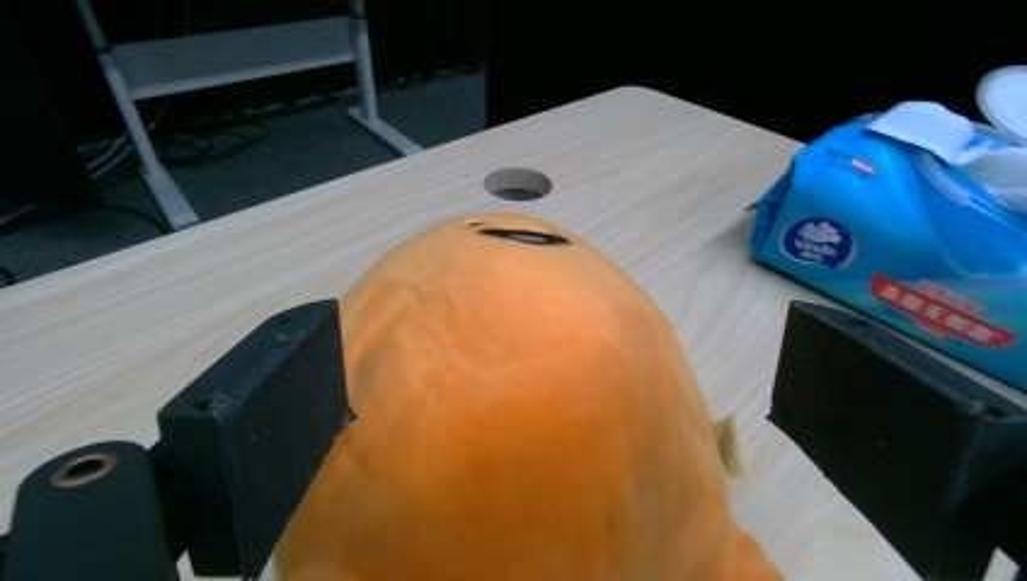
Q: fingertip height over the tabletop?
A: 109 millimeters
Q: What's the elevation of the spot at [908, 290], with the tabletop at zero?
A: 29 millimeters
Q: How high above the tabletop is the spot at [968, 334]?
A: 20 millimeters
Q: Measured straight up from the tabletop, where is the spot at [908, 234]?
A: 53 millimeters
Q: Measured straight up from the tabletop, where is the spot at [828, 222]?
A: 44 millimeters
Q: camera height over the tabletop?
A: 188 millimeters
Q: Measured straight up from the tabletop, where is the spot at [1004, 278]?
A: 50 millimeters
